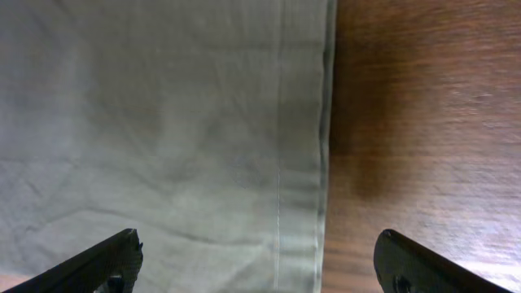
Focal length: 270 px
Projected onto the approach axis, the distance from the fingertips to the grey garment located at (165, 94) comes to 7.2 centimetres.
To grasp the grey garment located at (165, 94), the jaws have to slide left.
